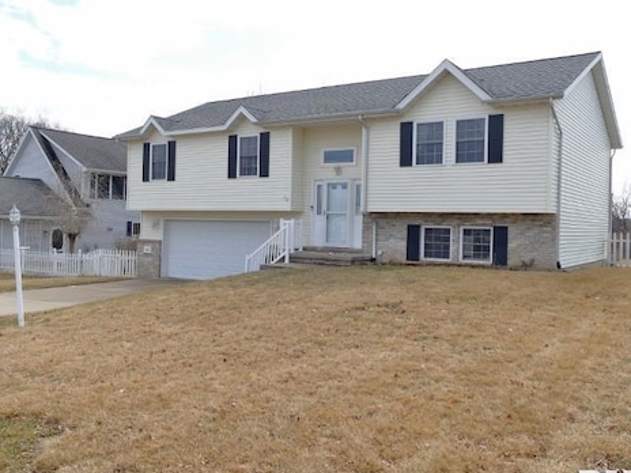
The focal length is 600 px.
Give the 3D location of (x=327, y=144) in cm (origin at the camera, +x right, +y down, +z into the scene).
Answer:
(35, -284, 1859)

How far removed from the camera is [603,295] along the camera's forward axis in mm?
10973

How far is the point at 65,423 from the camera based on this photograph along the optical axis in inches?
192

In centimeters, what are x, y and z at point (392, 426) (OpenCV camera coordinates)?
(58, 143, 460)

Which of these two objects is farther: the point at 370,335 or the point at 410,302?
the point at 410,302

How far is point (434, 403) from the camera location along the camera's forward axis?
16.8ft

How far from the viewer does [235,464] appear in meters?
4.03

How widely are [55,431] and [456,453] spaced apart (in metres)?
3.09

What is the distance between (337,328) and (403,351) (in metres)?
1.44

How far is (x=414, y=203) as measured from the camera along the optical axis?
1638cm

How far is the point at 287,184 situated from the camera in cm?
1846

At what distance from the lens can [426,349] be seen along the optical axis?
6.89 metres

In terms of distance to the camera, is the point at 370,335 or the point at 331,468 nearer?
the point at 331,468

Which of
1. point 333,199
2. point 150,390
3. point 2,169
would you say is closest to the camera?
point 150,390

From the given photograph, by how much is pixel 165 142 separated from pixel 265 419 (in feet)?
59.1

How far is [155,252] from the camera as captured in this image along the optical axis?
21962mm

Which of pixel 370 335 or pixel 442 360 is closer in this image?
pixel 442 360

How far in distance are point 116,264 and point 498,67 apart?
14.9 m

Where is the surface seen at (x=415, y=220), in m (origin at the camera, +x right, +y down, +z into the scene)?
(2.75, -0.43, 16.75)

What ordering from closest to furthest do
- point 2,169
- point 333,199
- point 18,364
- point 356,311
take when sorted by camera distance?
1. point 18,364
2. point 356,311
3. point 333,199
4. point 2,169

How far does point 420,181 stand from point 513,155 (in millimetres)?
2436

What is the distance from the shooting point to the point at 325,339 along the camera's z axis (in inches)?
298

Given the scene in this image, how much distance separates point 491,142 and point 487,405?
11.4 meters
